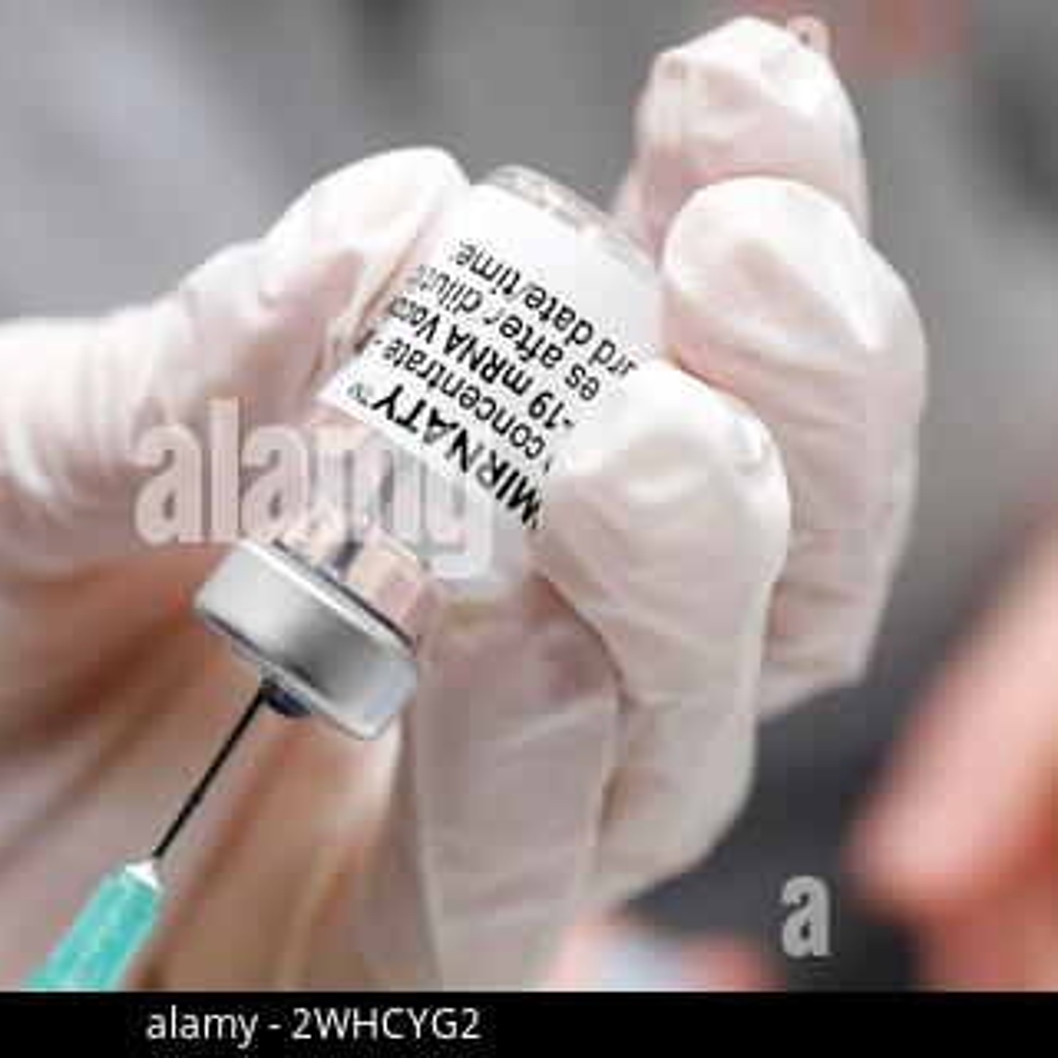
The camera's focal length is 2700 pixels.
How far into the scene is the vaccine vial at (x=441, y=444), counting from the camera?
It's roughly 15.3 cm from the lens.
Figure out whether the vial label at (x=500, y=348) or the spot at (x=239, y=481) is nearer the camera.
Looks like the vial label at (x=500, y=348).
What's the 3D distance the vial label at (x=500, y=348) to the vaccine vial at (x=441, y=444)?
Straight line: 0.7 cm.
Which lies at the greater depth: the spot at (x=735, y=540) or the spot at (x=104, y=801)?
The spot at (x=104, y=801) is further away.
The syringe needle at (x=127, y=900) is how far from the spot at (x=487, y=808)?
Around 2.8 cm, point to point.
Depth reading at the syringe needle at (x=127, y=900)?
Around 15.9 cm.
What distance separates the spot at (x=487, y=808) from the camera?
The camera is 17.6 cm from the spot at (x=487, y=808).
